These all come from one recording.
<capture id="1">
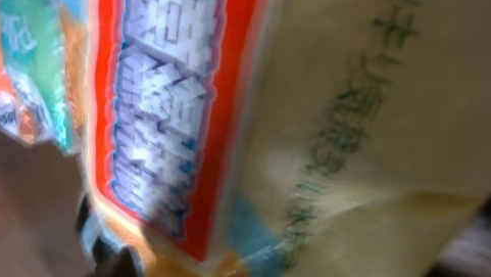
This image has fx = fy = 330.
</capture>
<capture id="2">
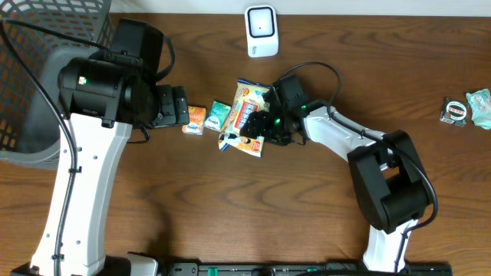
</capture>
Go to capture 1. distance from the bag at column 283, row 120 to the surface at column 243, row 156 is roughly one centimetre
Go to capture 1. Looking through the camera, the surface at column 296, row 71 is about six centimetres away.
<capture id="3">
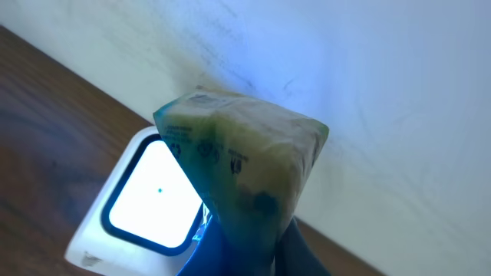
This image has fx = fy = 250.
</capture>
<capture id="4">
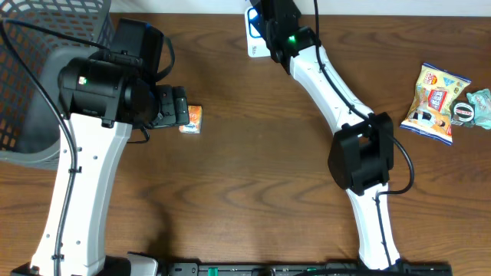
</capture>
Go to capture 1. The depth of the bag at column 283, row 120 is seven centimetres.
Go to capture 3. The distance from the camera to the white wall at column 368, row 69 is seventeen centimetres.
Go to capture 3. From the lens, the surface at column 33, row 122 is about twenty-four centimetres away.
